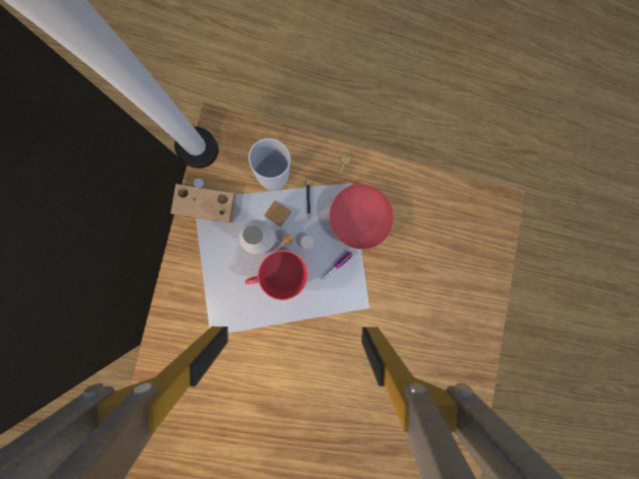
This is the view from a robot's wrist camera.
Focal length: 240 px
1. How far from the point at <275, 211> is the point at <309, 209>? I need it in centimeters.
8.1
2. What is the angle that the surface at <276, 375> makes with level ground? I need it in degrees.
0
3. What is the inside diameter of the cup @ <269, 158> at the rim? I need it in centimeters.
7.5
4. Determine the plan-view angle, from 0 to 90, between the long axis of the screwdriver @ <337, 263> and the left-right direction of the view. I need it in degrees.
41
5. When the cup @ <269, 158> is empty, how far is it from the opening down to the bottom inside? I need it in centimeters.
10.5
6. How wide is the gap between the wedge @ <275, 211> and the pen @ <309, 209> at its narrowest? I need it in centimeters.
3.7
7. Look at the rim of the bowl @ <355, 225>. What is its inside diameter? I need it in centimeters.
15.0
